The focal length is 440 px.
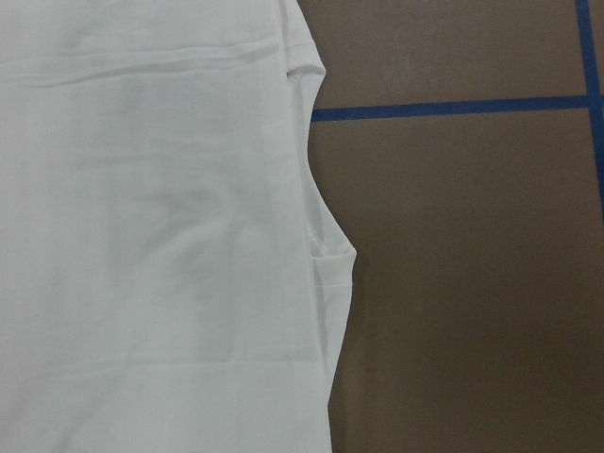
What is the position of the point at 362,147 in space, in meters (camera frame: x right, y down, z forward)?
(0.045, -0.059, 0.332)

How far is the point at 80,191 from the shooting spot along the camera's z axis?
0.332 meters

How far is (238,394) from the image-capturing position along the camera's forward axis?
30.7cm

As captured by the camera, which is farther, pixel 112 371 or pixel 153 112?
pixel 153 112

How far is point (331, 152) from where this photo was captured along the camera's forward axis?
33.3cm

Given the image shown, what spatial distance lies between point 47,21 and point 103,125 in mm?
103

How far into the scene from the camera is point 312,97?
0.338 meters

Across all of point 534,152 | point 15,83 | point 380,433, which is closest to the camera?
point 380,433

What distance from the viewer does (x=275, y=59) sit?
341mm

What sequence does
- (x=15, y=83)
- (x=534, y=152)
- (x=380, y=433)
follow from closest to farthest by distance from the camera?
(x=380, y=433) < (x=534, y=152) < (x=15, y=83)

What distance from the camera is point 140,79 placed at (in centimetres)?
34.2

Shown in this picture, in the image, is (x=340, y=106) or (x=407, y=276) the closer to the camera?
(x=407, y=276)

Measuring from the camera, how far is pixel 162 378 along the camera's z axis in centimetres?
31.1

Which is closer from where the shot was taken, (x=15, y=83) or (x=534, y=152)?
(x=534, y=152)

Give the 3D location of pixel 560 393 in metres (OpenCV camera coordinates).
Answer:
(0.177, 0.116, 0.299)

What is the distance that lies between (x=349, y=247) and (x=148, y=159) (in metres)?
0.167

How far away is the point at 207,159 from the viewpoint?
13.10 inches

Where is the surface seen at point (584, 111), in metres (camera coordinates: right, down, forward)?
(0.212, -0.085, 0.327)

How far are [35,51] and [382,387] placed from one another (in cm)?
37.3

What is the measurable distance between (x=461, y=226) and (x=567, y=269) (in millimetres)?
80

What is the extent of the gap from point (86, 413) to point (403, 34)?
369 mm

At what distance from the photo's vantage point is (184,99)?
0.340m

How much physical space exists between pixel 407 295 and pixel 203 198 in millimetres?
167
